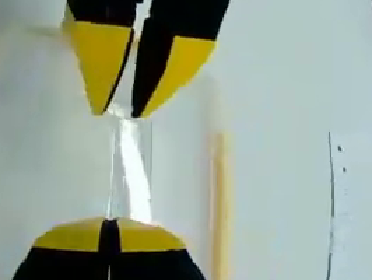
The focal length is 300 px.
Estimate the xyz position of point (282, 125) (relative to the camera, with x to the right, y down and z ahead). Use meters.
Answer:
(0.118, -0.014, 0.342)

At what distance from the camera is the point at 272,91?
342mm

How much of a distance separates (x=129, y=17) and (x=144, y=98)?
44 mm

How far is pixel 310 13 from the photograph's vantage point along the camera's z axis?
1.527 feet

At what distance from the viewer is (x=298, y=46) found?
407 mm

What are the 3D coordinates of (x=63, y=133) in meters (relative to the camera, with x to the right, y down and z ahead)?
(-0.087, -0.003, 0.199)

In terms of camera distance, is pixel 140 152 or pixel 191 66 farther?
pixel 140 152

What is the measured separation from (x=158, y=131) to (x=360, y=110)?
1.480 feet

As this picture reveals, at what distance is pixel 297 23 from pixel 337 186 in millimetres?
255

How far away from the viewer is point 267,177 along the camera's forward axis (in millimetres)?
311

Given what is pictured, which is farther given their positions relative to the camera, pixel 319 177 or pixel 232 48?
pixel 319 177

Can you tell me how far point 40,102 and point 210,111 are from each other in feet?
0.51

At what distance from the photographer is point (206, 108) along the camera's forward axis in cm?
27.8

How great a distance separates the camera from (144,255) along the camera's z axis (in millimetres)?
87

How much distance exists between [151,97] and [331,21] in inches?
21.79

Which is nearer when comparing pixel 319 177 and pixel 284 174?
pixel 284 174

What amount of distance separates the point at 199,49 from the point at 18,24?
0.16 metres

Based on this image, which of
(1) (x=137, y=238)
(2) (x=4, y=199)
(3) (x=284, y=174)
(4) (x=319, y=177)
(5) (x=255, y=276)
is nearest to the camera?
(1) (x=137, y=238)

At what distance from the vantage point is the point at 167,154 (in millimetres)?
245

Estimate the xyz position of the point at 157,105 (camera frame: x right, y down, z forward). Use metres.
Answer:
(-0.013, -0.016, 0.133)

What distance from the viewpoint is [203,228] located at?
10.00 inches

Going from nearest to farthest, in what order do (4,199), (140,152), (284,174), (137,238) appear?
(137,238) → (4,199) → (140,152) → (284,174)

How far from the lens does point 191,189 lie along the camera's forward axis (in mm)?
253
